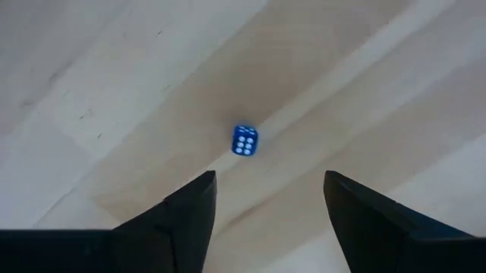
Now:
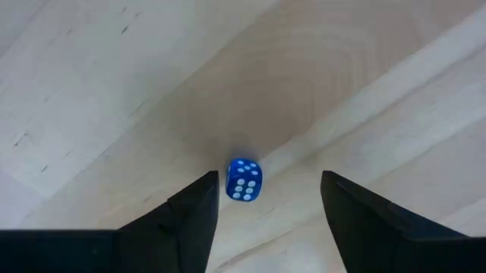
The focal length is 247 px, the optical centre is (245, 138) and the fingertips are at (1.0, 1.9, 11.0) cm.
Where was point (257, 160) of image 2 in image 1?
[256, 125]
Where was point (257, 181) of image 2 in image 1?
[254, 139]
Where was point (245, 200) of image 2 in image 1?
[246, 155]
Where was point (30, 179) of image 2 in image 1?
[88, 144]
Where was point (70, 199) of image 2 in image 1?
[115, 160]
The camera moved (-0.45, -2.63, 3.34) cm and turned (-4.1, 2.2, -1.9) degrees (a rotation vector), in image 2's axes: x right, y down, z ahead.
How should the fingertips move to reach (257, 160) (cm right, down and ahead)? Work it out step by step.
Match in image 1: (256, 125)
Lens distortion: small
Without the rotation = (256, 125) rotated by (4.1, -2.2, 1.9) degrees = (247, 107)
Shift in y = 107 − 160 = -53 px
Pixels from centre = 107 − 138 = -31 px
Depth = (focal length × move down − pixels from centre × move ahead) / shift = (247 × (-2.63) − (-31) × 3.34) / (-53) = (-649.61 − (-103.54)) / (-53) = -546.07 / (-53) = 10.3 cm
Right of the camera = (x − centre x) × depth / focal length = (257 − 245) × 10.3 / 247 = 0.5 cm
Down from the camera = (y − centre y) × depth / focal length = (160 − 138) × 10.3 / 247 = 0.9 cm
Offset = (right, down, depth) − fingertips = (0.5, 0.9, 10.3) − (1.0, 1.9, 11.0) = (-0.5, -1.0, -0.7) cm
Between the fingers? maybe
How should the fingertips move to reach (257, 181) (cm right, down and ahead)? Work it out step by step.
Match in image 1: (254, 139)
Lens distortion: small
Without the rotation = (254, 139) rotated by (4.1, -2.2, 1.9) degrees = (245, 121)
Shift in y = 121 − 181 = -60 px
Pixels from centre = 121 − 138 = -17 px
Depth = (focal length × move down − pixels from centre × move ahead) / shift = (247 × (-2.63) − (-17) × 3.34) / (-60) = (-649.61 − (-56.78)) / (-60) = -592.83 / (-60) = 9.9 cm
Right of the camera = (x − centre x) × depth / focal length = (257 − 245) × 9.9 / 247 = 0.5 cm
Down from the camera = (y − centre y) × depth / focal length = (181 − 138) × 9.9 / 247 = 1.7 cm
Offset = (right, down, depth) − fingertips = (0.5, 1.7, 9.9) − (1.0, 1.9, 11.0) = (-0.5, -0.2, -1.1) cm
Between the fingers? yes
